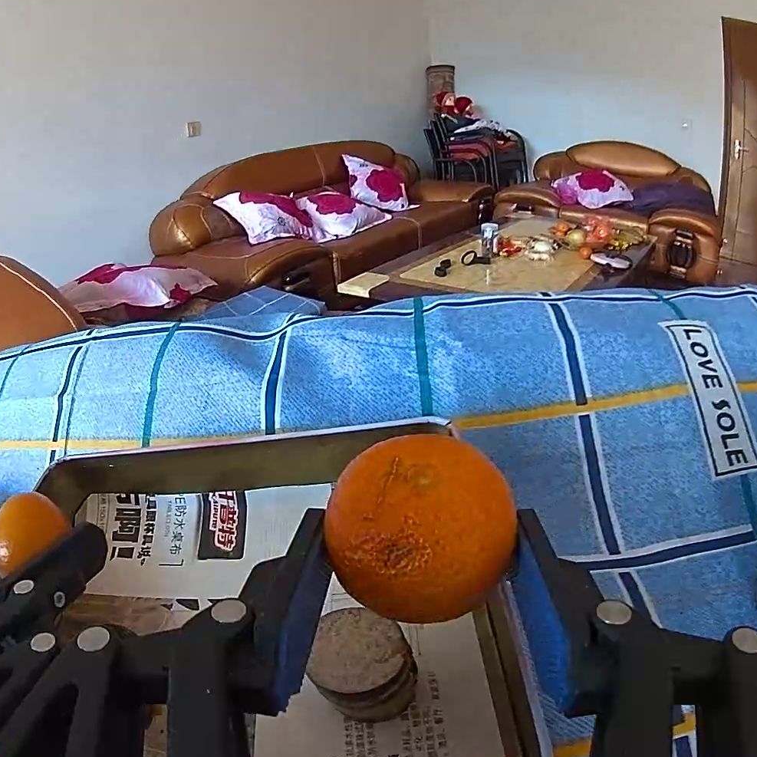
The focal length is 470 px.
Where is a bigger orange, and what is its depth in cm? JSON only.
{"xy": [421, 519], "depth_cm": 9.5}
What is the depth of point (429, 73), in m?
3.602
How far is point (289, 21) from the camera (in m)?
2.313
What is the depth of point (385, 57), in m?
3.121
